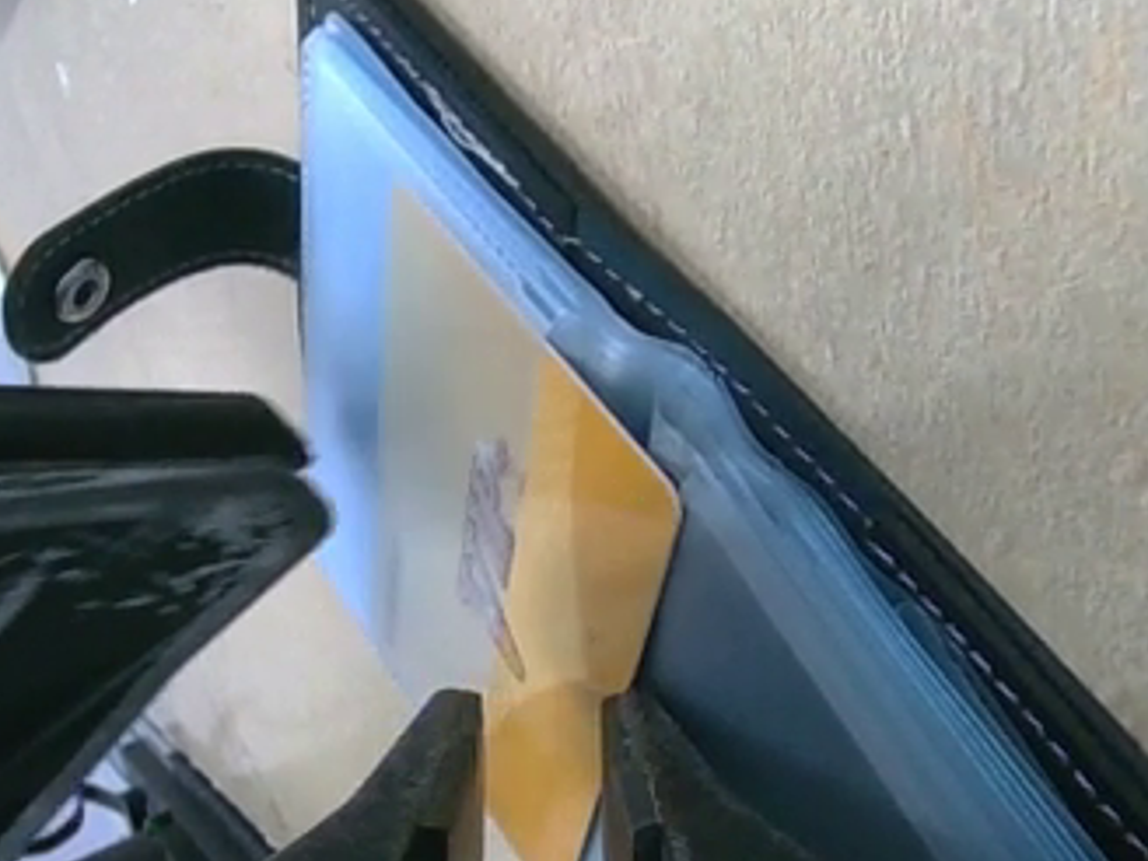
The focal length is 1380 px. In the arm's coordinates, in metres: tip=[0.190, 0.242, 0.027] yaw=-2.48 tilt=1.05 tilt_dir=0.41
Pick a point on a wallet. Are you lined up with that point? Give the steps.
Wallet: at (201, 211)
Going straight down, the gripper lands at: (576, 703)
Error right in the image ≈ -0.090 m
Error up in the image ≈ 0.024 m
Image right, in the arm's axes = (cos(yaw), sin(yaw)) = (cos(-2.48), sin(-2.48)) = (-0.789, -0.614)
Image up, in the arm's axes = (-sin(yaw), cos(yaw)) = (0.614, -0.789)
Move = error right * image right + error up * image up = -0.090 * (-0.789, -0.614) + 0.024 * (0.614, -0.789) = (0.086, 0.036) m
Target = tip + move = (0.190, 0.242) + (0.086, 0.036) = (0.276, 0.278) m
Distance to move = sqrt(0.086^2 + 0.036^2) = 0.093 m
Lined up (within 0.02 m)? 0.093 >= 0.02, so no
